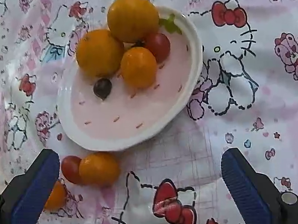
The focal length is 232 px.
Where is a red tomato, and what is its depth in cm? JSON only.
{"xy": [158, 46], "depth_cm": 26.4}
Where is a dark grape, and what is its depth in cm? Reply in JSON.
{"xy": [102, 87], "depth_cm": 29.2}
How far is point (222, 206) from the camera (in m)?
0.166
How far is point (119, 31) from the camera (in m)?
0.272
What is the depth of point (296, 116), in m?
0.168
